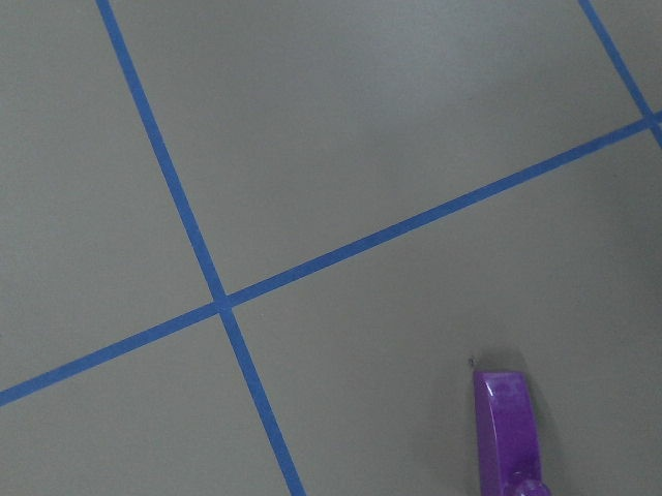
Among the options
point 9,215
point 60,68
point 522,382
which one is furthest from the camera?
point 60,68

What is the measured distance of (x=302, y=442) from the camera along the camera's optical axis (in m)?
0.360

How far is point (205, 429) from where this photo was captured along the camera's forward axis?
0.357m

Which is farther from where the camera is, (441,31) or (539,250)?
(441,31)

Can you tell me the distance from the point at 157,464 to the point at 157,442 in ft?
0.050

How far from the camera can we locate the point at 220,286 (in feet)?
1.234

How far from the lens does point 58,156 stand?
15.22 inches

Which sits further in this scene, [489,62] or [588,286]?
[489,62]

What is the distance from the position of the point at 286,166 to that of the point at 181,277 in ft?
0.400

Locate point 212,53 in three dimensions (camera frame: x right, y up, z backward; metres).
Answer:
(-0.102, 0.169, -0.411)

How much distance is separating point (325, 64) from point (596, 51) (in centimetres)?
24.6

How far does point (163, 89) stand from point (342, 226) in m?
0.189

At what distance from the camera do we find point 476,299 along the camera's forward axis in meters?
0.386

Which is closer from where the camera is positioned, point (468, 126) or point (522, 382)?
point (522, 382)

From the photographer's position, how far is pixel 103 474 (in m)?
0.348

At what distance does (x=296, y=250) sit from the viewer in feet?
1.262

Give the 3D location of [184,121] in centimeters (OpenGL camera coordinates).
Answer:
(-12.2, 10.7, -39.8)

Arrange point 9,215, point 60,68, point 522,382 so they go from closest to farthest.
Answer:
1. point 522,382
2. point 9,215
3. point 60,68

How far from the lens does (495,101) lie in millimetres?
418

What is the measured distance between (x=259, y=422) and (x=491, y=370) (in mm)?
184

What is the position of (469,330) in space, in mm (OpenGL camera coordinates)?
(109, -63, -382)

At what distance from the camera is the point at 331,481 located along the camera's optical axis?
35.6 centimetres

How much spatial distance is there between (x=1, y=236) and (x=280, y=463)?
27.7cm
